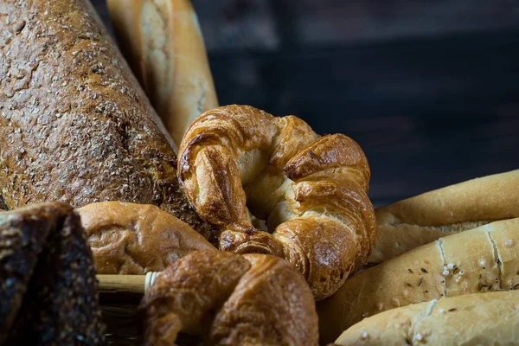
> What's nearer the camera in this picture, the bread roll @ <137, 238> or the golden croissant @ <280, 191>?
The bread roll.
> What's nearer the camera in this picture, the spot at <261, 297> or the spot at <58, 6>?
The spot at <261, 297>.
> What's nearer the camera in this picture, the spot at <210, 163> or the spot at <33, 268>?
The spot at <33, 268>.
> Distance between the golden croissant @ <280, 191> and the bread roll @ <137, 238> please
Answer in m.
0.126m.
